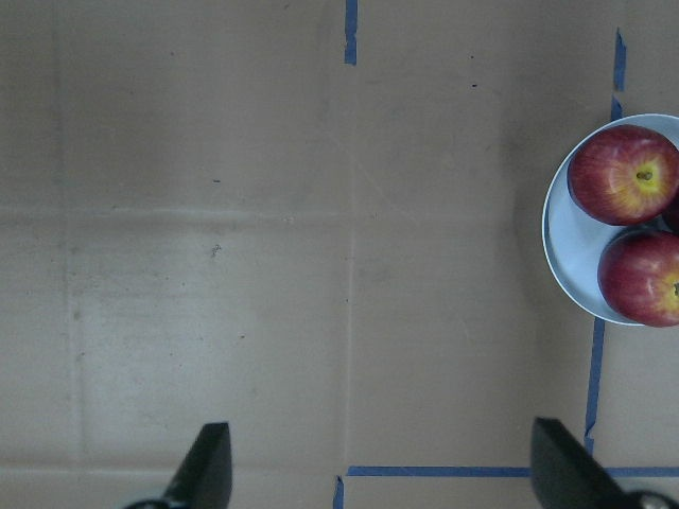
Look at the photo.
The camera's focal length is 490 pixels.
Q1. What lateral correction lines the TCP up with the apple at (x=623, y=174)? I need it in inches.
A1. right 7.8

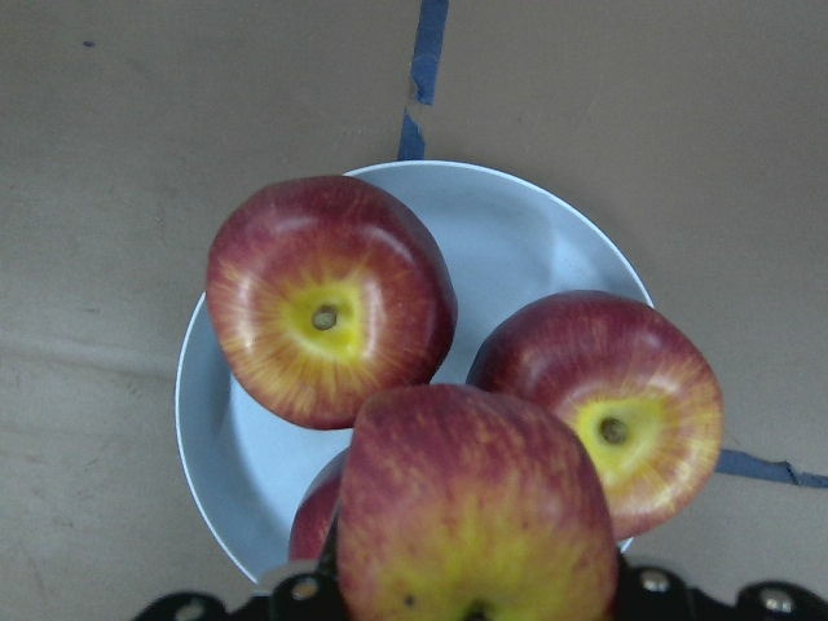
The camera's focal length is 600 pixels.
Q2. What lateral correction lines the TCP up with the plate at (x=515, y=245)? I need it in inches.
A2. right 1.0

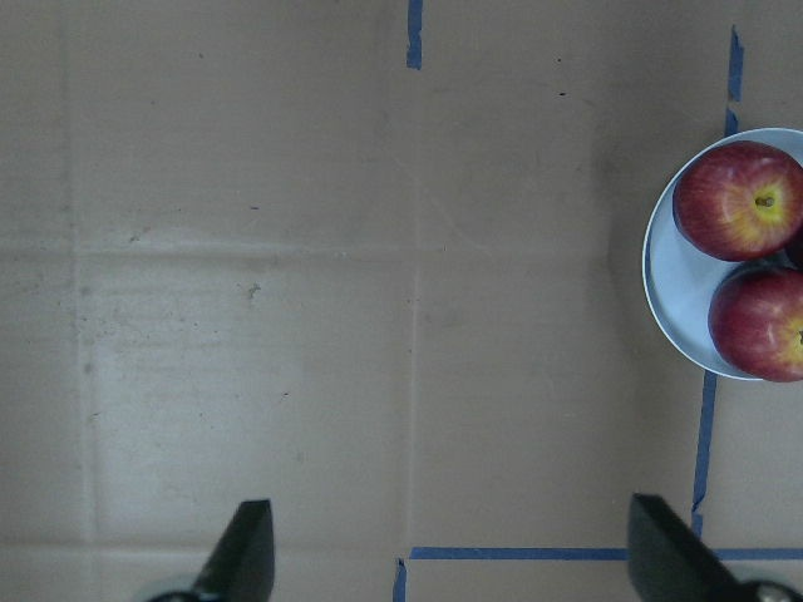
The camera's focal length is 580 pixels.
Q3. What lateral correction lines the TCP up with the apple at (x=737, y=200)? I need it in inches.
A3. right 7.8

